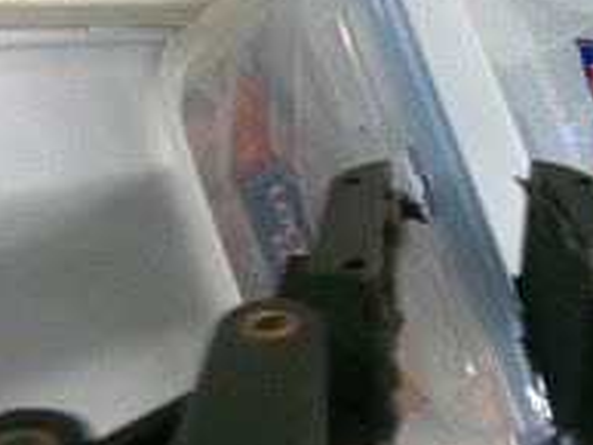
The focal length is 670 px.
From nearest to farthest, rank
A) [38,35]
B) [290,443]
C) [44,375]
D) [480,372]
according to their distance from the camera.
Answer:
[290,443]
[480,372]
[44,375]
[38,35]

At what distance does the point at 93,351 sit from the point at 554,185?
0.087 m

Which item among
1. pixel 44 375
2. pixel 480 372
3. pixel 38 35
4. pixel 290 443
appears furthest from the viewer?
pixel 38 35

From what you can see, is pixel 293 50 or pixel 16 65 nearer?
pixel 293 50

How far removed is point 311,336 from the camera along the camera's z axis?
6.7 cm

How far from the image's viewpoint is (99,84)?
14.8cm

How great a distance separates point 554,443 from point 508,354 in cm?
1.4

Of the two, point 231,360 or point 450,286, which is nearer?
point 231,360

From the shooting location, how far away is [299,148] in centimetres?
11.4

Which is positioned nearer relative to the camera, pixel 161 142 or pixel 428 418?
pixel 428 418

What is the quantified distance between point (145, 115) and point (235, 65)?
0.034m

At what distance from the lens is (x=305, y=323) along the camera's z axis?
2.74 inches

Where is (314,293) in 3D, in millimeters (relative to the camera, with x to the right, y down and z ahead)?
(2, 8, 75)

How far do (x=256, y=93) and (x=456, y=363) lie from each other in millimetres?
59

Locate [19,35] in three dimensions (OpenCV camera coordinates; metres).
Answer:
(-0.054, -0.037, 0.139)

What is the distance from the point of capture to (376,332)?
2.97 inches

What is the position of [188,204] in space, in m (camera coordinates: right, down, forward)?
(-0.023, -0.004, 0.150)

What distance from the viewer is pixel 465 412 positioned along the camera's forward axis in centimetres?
9.6

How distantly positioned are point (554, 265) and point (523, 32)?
9.2cm

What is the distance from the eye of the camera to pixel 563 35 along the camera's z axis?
0.172 m

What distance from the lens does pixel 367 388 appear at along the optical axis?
77 millimetres

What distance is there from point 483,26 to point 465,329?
0.234ft

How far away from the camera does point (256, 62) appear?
11.9 centimetres
